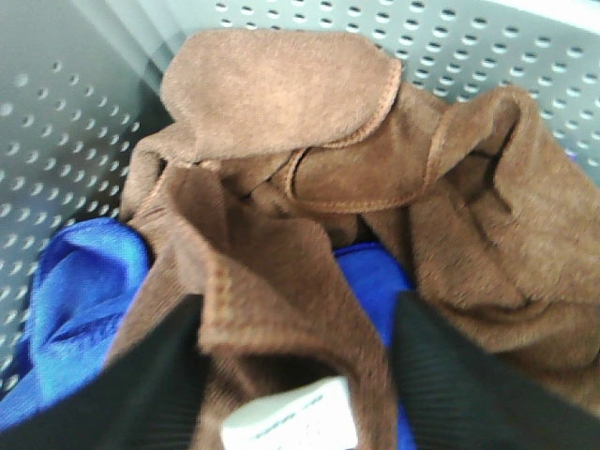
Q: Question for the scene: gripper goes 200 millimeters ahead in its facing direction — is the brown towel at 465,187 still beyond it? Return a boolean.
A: False
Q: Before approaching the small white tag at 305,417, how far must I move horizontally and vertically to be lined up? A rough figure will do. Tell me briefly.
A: About 2 millimeters to the right and 23 millimeters down.
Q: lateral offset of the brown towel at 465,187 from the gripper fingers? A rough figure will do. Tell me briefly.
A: Estimate: 73 millimeters to the right.
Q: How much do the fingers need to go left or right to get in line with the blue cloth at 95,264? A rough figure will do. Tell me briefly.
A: Looks like 83 millimeters to the left.
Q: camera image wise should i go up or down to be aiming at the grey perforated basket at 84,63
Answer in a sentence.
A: Shift up, then it points at the grey perforated basket at 84,63.
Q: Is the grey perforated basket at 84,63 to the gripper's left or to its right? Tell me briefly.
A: That's left.
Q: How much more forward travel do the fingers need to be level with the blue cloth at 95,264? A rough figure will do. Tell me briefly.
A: Still 71 millimeters.
